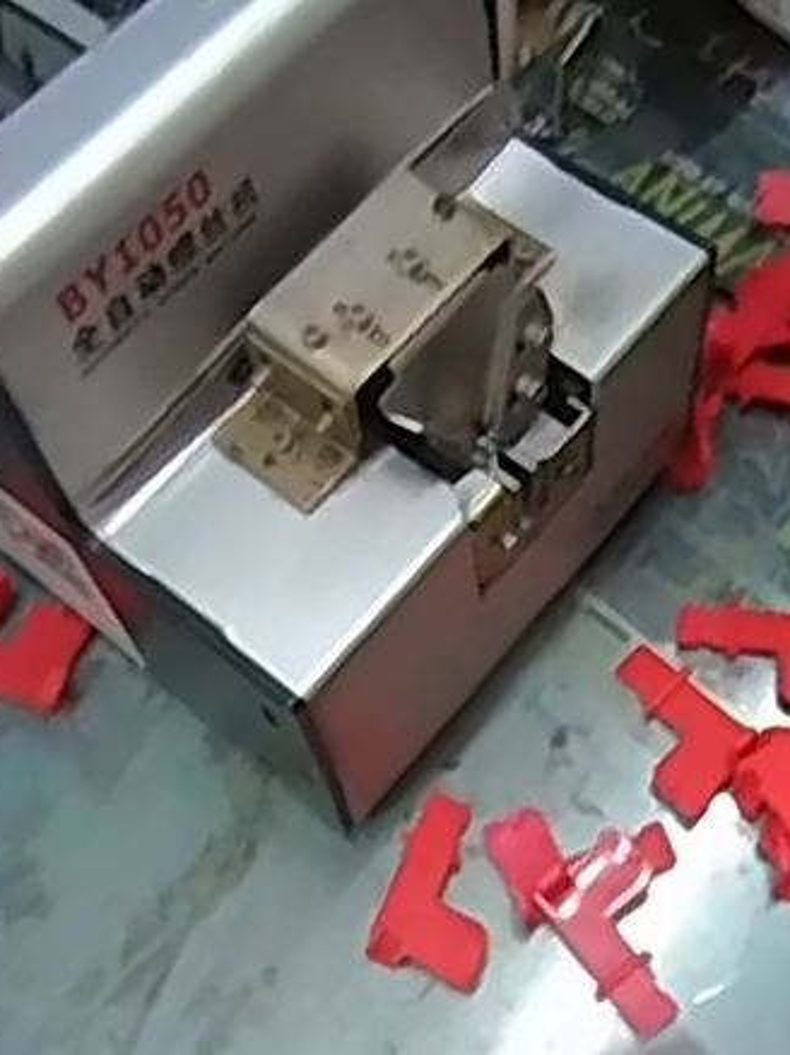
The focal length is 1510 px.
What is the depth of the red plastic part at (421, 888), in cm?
32.1
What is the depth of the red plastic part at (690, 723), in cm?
33.5
